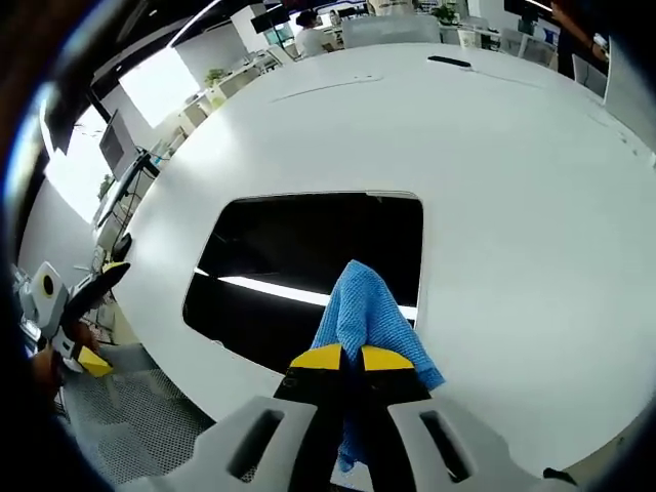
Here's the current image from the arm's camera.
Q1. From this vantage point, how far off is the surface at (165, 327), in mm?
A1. 188 mm

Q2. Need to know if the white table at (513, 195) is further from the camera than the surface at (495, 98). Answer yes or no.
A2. no

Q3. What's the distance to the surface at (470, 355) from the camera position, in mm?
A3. 106 mm

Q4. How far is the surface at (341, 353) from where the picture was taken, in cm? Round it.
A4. 9 cm

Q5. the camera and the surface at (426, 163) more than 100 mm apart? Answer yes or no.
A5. yes

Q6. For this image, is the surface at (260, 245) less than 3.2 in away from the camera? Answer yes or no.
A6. no

